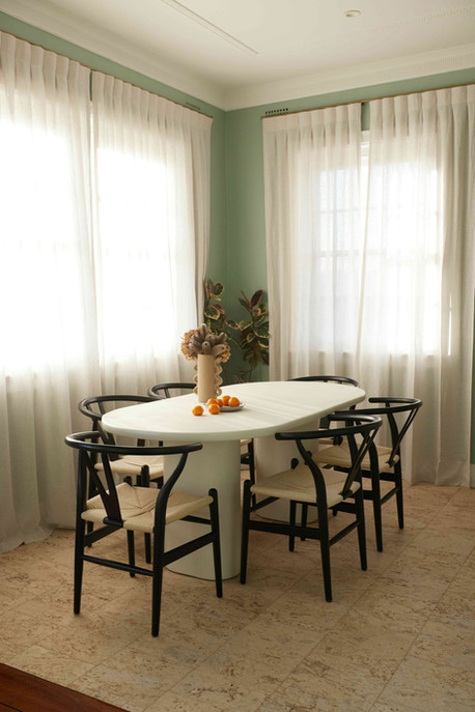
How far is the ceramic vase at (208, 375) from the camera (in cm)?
360.9
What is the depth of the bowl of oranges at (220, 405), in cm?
343.4
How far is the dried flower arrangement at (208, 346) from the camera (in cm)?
353.5
